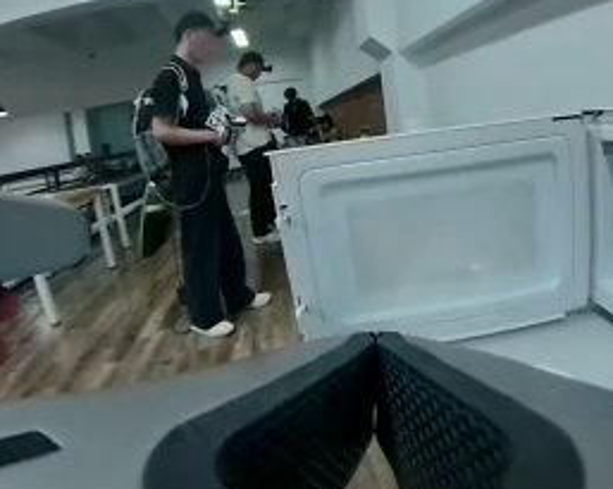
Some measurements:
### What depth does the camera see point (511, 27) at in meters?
approx. 1.27 m

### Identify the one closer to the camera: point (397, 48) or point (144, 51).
point (397, 48)

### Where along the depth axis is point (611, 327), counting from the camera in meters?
approx. 0.34 m

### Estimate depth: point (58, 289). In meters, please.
approx. 3.00 m

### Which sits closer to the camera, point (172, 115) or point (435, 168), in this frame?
point (435, 168)

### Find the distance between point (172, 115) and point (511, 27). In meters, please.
approx. 1.68 m

